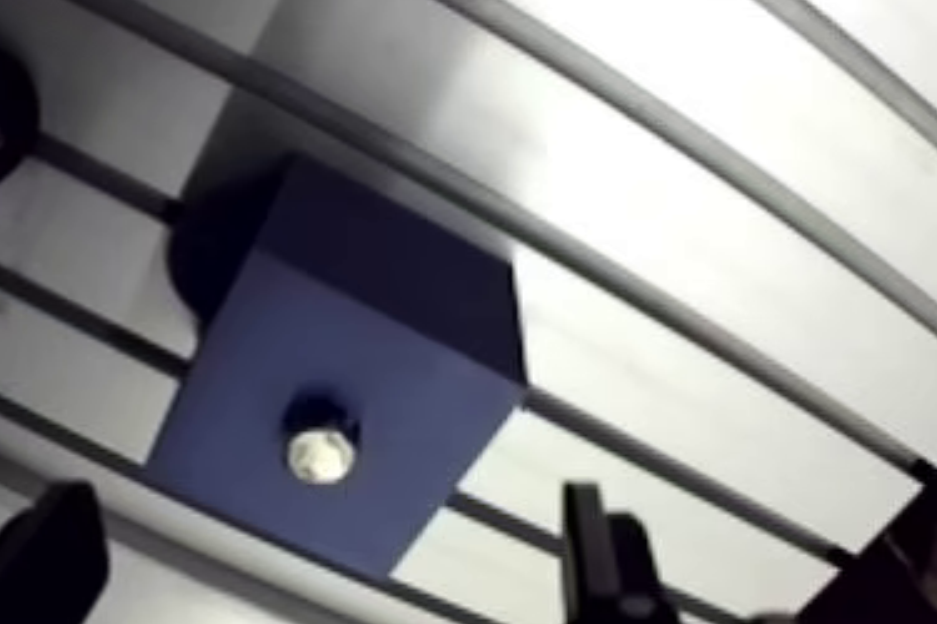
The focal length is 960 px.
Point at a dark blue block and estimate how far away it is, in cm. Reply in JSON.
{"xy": [363, 308], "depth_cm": 22.1}
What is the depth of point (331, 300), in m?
0.219
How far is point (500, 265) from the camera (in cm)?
28.3
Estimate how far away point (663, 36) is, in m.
0.254
